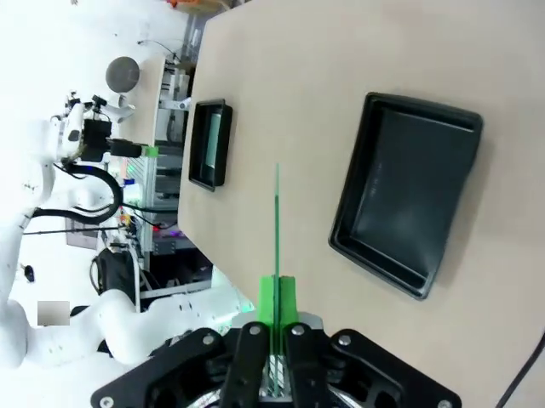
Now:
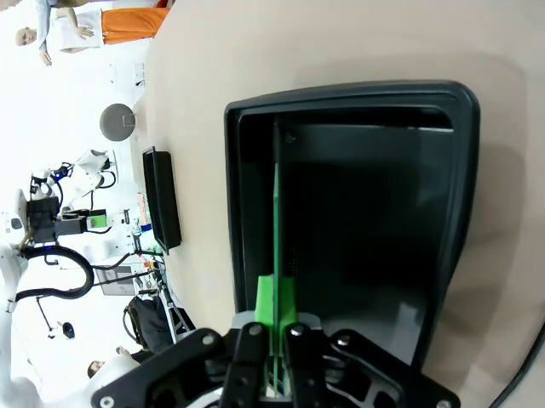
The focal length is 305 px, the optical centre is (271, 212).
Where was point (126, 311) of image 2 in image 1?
[94, 261]
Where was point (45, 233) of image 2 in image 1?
[94, 152]
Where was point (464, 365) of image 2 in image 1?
[467, 233]
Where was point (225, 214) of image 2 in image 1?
[302, 159]
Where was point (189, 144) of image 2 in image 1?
[268, 106]
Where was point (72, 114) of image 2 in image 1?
[71, 59]
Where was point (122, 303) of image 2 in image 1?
[82, 256]
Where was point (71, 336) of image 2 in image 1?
[32, 279]
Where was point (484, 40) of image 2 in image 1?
[490, 103]
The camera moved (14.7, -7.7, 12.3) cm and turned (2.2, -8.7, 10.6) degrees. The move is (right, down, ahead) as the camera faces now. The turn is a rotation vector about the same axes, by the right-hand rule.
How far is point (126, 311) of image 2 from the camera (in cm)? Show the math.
Match in image 1: (94, 261)
Lens distortion: too large to triangulate
Estimated depth ~ 180.3 cm
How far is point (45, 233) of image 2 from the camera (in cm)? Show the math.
Match in image 1: (94, 152)
Lens distortion: too large to triangulate
Estimated depth ~ 48.5 cm
